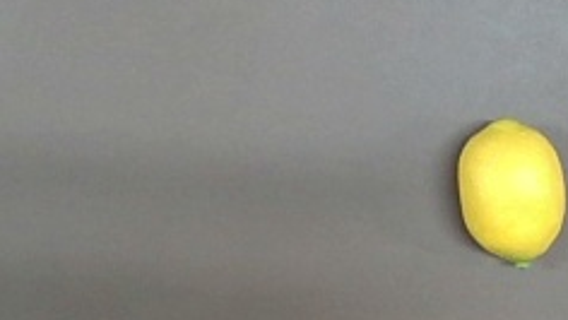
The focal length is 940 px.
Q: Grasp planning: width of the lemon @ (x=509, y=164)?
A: It measures about 6.1 centimeters.
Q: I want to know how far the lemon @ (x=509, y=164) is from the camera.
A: I'd estimate 54.9 centimeters.
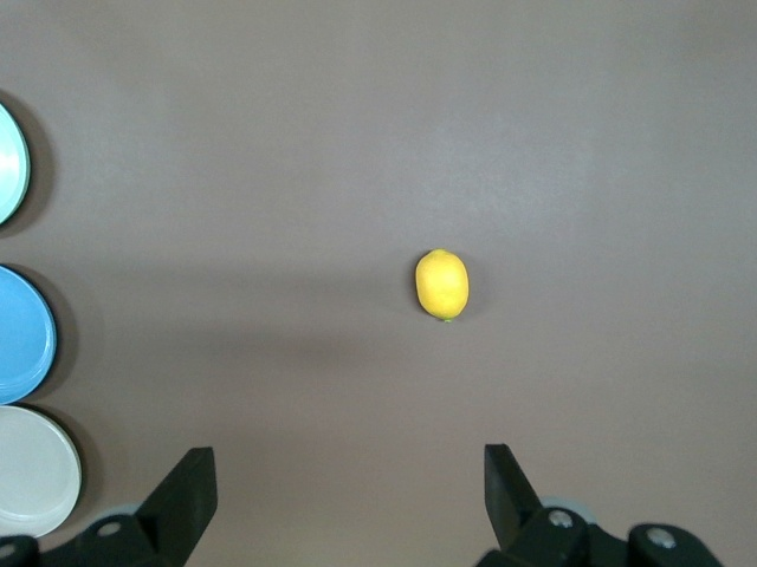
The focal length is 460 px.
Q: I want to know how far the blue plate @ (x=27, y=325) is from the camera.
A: I'd estimate 60.4 centimeters.
